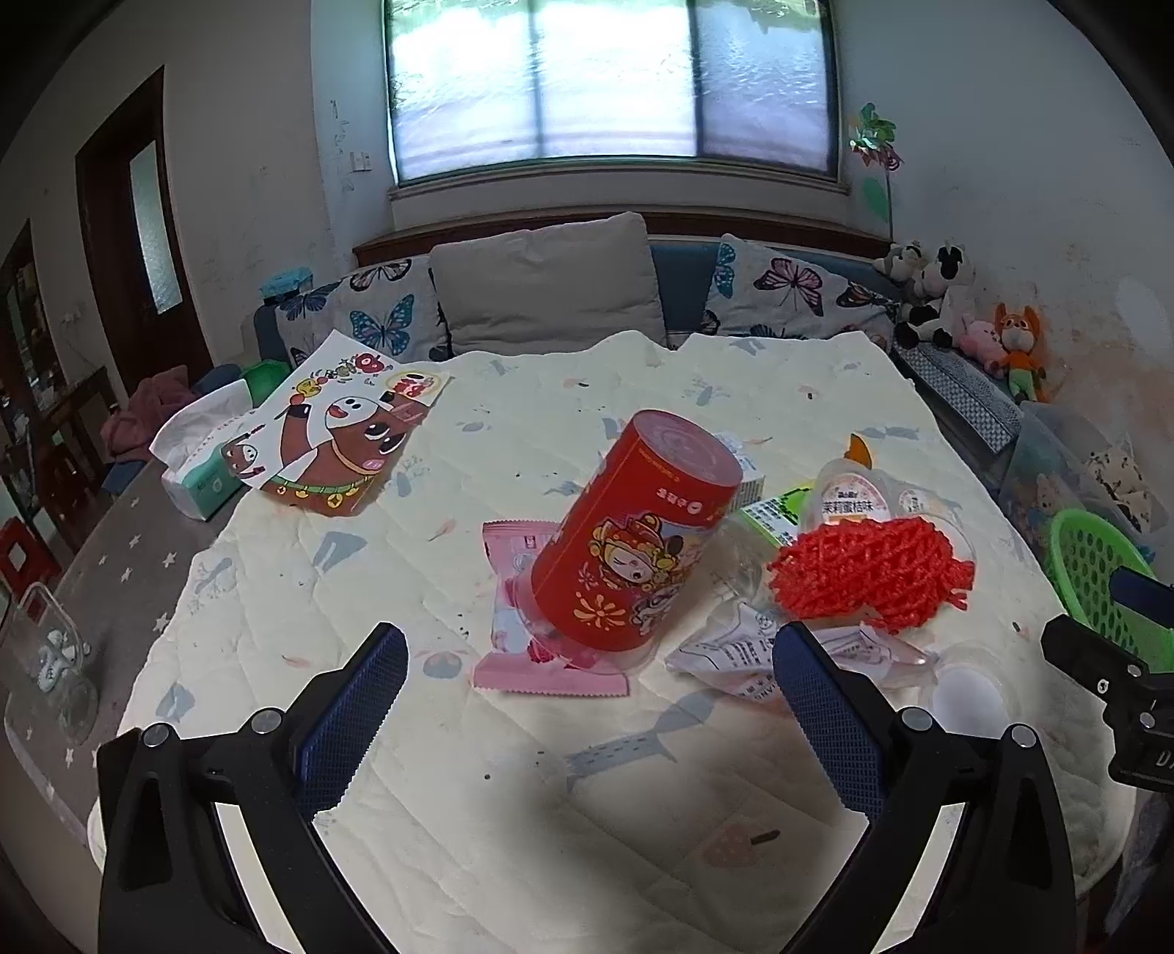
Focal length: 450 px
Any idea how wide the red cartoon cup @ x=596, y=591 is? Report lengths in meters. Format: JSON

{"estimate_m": 0.062}

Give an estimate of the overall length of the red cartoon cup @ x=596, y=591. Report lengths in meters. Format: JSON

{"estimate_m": 0.132}

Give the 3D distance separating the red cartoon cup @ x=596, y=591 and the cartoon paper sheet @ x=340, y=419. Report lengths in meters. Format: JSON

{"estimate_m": 0.379}

